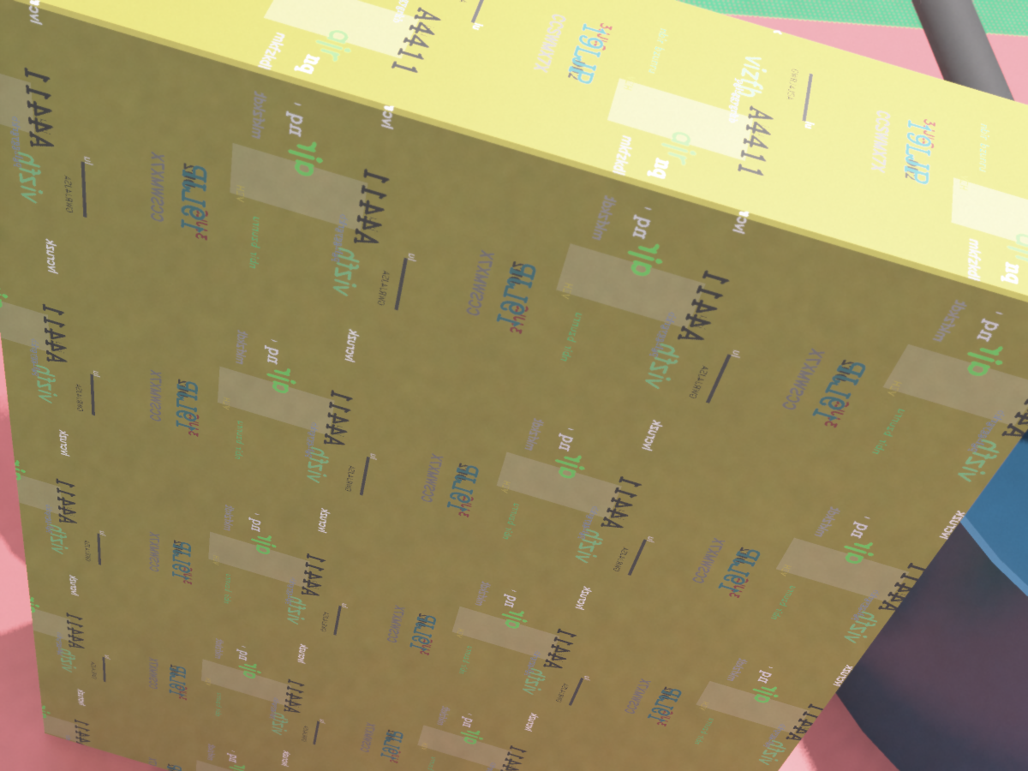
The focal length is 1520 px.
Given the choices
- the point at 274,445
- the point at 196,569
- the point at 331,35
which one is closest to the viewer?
the point at 331,35

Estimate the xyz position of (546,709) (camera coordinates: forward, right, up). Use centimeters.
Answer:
(40.7, 0.9, -8.7)

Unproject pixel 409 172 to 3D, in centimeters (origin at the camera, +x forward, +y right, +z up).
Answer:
(27.6, -1.9, 3.9)

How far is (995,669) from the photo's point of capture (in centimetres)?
47.7

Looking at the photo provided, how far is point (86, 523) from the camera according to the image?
0.389 m

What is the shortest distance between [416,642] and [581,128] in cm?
17.2

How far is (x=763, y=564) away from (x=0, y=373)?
345 mm

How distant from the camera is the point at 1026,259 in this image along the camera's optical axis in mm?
272

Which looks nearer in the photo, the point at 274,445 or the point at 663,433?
the point at 663,433

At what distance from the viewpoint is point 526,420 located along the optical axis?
1.051ft

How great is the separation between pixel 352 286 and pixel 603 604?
4.30 inches

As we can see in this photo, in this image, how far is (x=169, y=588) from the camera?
404mm

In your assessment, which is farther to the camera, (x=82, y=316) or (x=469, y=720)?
(x=469, y=720)

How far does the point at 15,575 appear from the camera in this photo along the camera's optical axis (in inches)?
20.56

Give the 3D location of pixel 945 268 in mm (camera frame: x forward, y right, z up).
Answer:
(267, 76, 20)

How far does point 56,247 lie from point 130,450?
6.5 cm

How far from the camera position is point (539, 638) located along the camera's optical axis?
382 millimetres

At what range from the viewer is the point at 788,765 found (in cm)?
53.1

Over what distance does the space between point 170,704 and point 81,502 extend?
0.097 meters

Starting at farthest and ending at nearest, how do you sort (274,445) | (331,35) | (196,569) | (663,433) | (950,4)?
(950,4), (196,569), (274,445), (663,433), (331,35)

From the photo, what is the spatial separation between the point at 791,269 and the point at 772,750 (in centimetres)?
17.0

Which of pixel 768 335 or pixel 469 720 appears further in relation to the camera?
pixel 469 720

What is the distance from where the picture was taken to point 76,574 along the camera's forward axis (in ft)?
1.342
